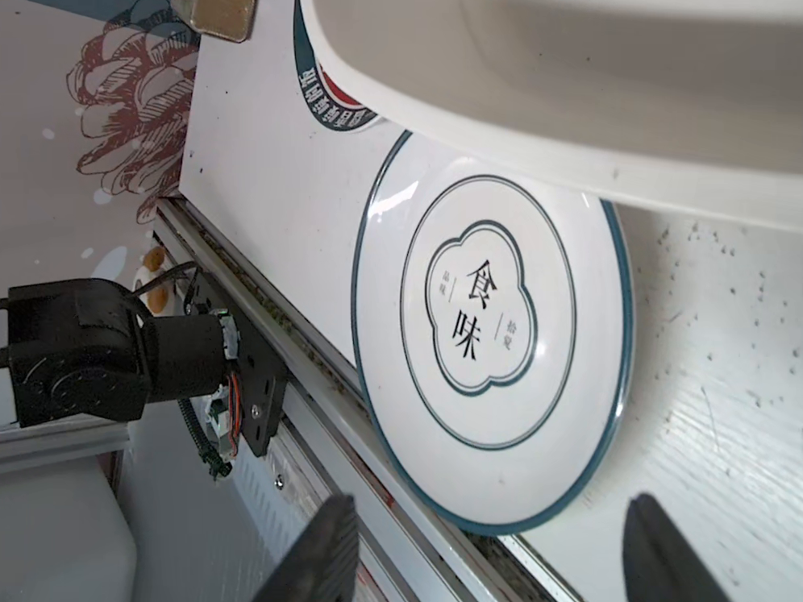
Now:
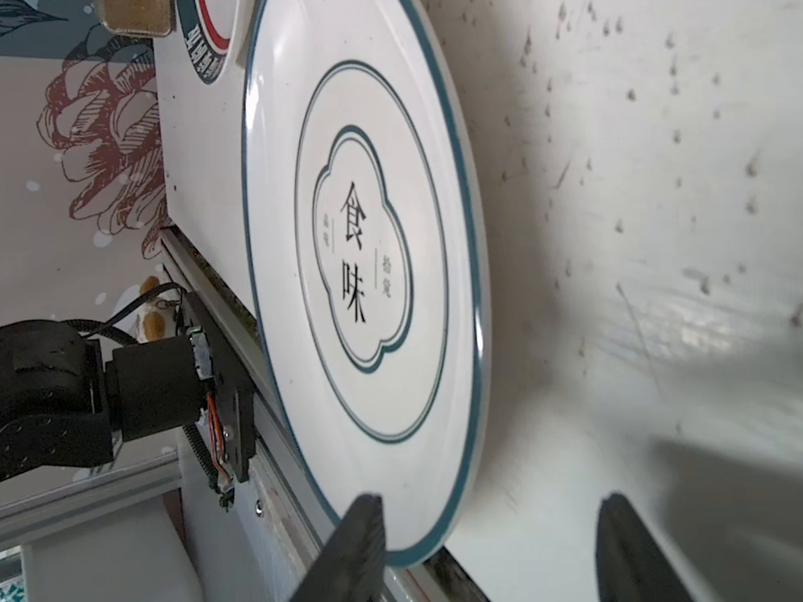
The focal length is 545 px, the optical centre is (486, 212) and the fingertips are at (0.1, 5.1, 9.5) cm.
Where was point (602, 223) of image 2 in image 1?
[698, 351]
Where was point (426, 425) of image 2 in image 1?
[528, 444]
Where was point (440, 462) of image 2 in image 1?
[544, 472]
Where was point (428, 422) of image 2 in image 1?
[530, 442]
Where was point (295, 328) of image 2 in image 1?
[387, 345]
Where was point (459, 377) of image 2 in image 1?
[587, 423]
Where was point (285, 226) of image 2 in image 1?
[393, 265]
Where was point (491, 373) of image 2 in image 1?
[620, 426]
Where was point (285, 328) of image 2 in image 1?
[377, 343]
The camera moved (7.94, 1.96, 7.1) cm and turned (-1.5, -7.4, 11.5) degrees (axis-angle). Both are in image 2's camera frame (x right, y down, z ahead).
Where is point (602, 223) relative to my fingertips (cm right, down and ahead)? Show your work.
In image 1: (698, 351)
Lens distortion: small
With the camera's turn undone = (698, 351) rotated by (1.5, 7.4, -11.5) degrees = (806, 290)
Disparity in x = 806 − 602 = 204 px
Pixels from centre = 806 − 486 = 320 px
Depth = (focal length × move right − pixels from centre × move ahead) / disparity = (545 × 7.94 − 320 × 7.1) / 204 = (4327.3 − 2272) / 204 = 2055.3 / 204 = 10.1 cm
Right of the camera = (x − centre x) × depth / focal length = (602 − 486) × 10.1 / 545 = 2.1 cm
Down from the camera = (y − centre y) × depth / focal length = (223 − 212) × 10.1 / 545 = 0.2 cm
Offset = (right, down, depth) − fingertips = (2.1, 0.2, 10.1) − (0.1, 5.1, 9.5) = (2.0, -4.9, 0.6) cm
Is that point where the fingertips would close? no
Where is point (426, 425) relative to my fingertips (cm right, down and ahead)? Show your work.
In image 1: (528, 444)
Lens distortion: small
With the camera's turn undone = (528, 444) rotated by (1.5, 7.4, -11.5) degrees = (644, 412)
Disparity in x = 644 − 426 = 218 px
Pixels from centre = 644 − 486 = 158 px
Depth = (focal length × move right − pixels from centre × move ahead) / disparity = (545 × 7.94 − 158 × 7.1) / 218 = (4327.3 − 1121.8) / 218 = 3205.5 / 218 = 14.7 cm
Right of the camera ≈ -1.6 cm
Down from the camera ≈ 5.4 cm
Offset = (right, down, depth) − fingertips = (-1.6, 5.4, 14.7) − (0.1, 5.1, 9.5) = (-1.7, 0.3, 5.2) cm
Is that point where the fingertips would close? no
